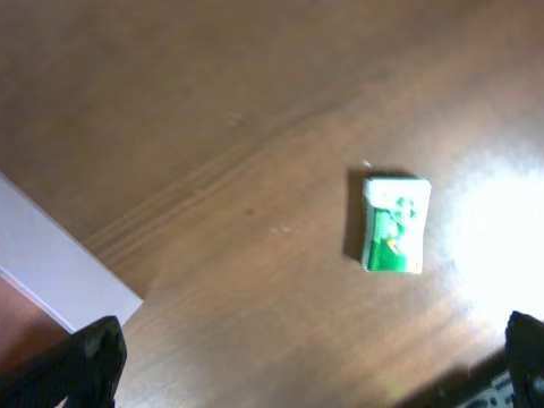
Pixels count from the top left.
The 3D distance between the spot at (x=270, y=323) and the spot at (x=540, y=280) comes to 11 inches.
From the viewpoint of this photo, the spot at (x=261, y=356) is 15 inches away.
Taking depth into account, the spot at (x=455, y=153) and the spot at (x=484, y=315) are 7 inches apart.
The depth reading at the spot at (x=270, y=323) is 15 inches.
